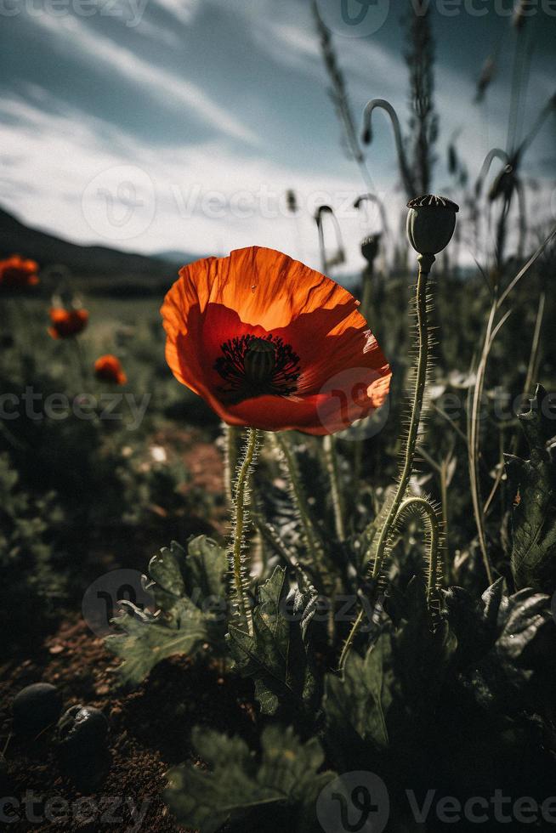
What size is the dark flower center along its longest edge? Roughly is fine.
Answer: 1 inch
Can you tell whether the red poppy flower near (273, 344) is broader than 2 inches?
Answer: Yes
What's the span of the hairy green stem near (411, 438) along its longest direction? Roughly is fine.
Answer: 5 inches
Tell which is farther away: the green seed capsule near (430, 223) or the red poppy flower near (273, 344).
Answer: The red poppy flower
